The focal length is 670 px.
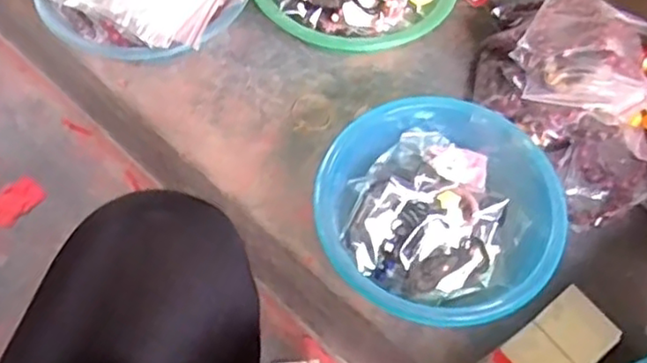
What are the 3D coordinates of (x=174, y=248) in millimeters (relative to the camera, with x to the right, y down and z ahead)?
(-95, 42, 425)

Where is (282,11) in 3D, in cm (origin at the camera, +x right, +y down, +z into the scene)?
(-4.5, -18.8, 73.5)

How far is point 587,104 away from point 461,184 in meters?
0.155

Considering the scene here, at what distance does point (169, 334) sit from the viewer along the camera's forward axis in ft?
1.312

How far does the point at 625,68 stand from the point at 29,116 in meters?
0.768

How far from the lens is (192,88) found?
747mm

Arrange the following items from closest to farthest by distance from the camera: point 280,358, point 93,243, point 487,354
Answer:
1. point 93,243
2. point 487,354
3. point 280,358

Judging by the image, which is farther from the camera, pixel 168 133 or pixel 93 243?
pixel 168 133

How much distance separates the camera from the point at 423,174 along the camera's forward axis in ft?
2.162

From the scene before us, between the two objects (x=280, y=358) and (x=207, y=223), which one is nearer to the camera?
(x=207, y=223)

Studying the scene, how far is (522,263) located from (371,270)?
14.0cm

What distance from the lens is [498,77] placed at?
741mm

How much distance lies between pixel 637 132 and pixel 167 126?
495 millimetres

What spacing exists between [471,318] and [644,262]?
8.22 inches

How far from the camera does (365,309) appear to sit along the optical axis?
0.641 m

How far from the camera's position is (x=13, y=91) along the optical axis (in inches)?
37.52

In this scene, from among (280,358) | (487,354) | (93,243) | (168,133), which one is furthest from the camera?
(280,358)

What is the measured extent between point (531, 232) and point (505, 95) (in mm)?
171

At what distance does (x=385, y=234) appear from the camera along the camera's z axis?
0.620 meters

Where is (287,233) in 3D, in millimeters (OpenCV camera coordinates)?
(-36, 52, 673)

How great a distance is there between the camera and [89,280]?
40.3cm

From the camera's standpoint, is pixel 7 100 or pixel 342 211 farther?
pixel 7 100

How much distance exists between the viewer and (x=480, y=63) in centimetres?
76.3
